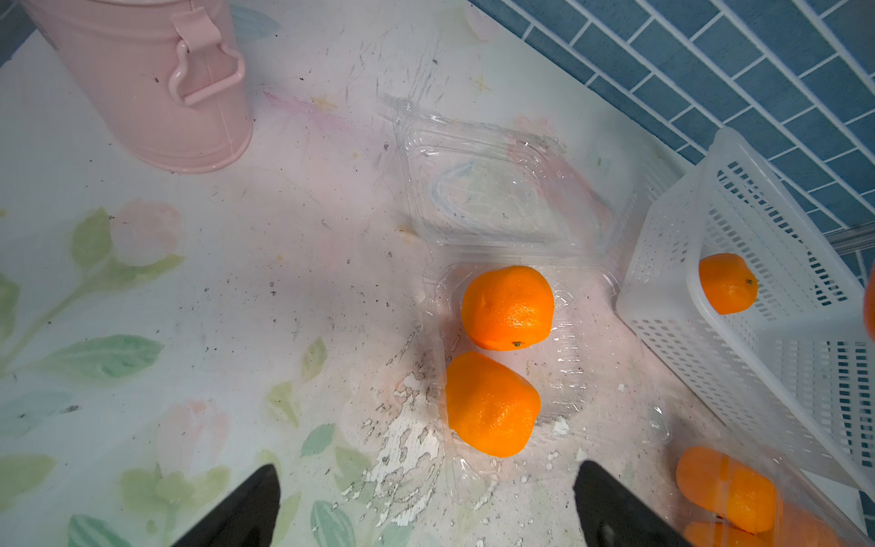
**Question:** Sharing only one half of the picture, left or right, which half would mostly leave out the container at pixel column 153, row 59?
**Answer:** right

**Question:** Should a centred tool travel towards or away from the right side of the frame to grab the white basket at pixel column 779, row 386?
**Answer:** towards

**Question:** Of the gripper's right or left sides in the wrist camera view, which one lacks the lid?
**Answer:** left

